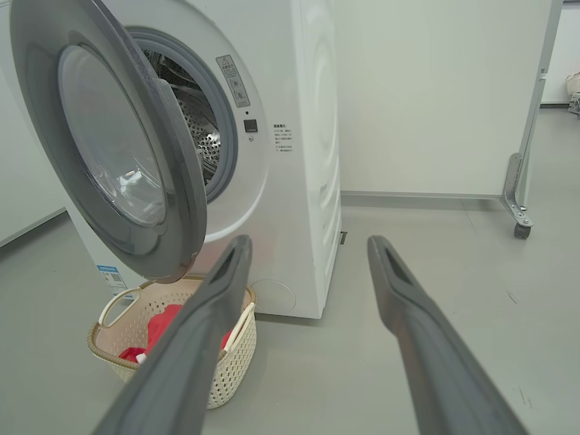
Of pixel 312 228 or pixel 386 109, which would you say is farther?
pixel 386 109

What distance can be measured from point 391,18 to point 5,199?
4.770 feet

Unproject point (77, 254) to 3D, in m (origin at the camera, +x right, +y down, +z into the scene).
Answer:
(-0.834, 0.145, 1.155)

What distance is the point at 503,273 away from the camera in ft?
2.49

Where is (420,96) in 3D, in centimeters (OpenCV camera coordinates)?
(42.3, -39.3, 97.7)

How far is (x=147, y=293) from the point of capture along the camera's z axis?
0.65 meters

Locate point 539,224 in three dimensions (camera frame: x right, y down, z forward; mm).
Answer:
(833, 21, 953)

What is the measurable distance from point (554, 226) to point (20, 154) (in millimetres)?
1925

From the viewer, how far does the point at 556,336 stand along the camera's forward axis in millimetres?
565

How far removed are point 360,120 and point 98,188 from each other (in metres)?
0.82

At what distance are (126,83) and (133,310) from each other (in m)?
0.47

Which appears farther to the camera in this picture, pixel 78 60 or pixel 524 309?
pixel 524 309

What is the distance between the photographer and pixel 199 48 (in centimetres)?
47.7

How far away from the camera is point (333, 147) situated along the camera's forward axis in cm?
83.7

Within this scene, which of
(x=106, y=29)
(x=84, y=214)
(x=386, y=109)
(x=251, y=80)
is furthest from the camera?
(x=386, y=109)

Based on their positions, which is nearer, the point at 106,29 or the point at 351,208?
the point at 106,29

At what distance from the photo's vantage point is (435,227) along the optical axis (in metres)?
1.02

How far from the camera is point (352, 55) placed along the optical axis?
979 millimetres

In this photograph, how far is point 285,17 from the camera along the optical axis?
416 millimetres

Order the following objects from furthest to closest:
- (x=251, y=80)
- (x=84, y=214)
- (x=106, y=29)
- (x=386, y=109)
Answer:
1. (x=386, y=109)
2. (x=84, y=214)
3. (x=251, y=80)
4. (x=106, y=29)

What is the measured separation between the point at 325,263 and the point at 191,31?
51.5 centimetres

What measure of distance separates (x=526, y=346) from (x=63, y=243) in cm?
159.4

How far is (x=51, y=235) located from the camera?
129.4cm
